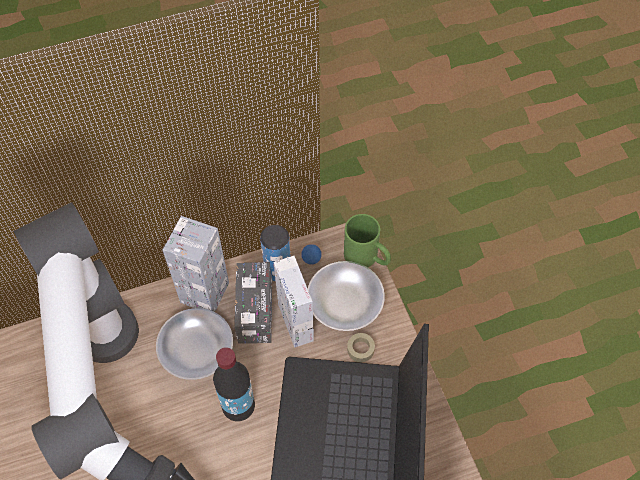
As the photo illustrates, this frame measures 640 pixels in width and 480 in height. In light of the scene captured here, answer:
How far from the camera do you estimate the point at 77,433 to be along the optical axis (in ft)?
4.00

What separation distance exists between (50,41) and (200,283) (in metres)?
1.77

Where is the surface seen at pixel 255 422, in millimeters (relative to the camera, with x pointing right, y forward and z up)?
(-115, 1509, -325)

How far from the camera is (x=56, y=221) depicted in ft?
4.27

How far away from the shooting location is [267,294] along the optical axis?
5.077ft

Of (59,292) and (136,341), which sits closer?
(59,292)

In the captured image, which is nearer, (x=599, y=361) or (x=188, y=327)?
(x=188, y=327)

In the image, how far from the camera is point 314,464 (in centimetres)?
145.9

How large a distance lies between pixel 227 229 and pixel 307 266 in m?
0.55

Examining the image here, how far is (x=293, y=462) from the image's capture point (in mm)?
1461

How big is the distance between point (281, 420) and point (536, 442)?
0.99 metres

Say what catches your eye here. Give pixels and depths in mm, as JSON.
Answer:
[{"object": "mug", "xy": [364, 233], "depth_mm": 1670}]

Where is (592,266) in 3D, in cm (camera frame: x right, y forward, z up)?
(79.9, 248.2, -7.8)

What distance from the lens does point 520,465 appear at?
2.19 meters

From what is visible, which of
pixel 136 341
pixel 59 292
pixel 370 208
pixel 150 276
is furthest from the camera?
pixel 370 208

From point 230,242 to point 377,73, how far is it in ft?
3.12

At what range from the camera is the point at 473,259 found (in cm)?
249.6

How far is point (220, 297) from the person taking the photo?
162.2 cm
